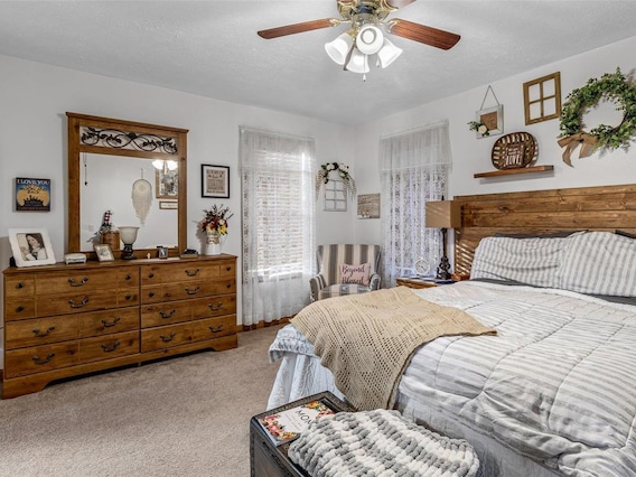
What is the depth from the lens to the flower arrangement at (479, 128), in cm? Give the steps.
Edge pixels: (467, 123), (489, 134)
Real size across the view ≈ 23.6 cm
Size in the image = sqrt((489 - 467)^2 + (134 - 123)^2) = 25 px
Focal length ≈ 370 px
Depth = focal length * real size / size in the image = 370 * 23.6 / 25 = 349.3 cm
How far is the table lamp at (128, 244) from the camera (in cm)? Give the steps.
Edge pixels: (128, 226), (128, 259)
Real size across the view ≈ 30.5 cm
Size in the image = 259 - 226 = 33 px
Depth = focal length * real size / size in the image = 370 * 30.5 / 33 = 342.0 cm
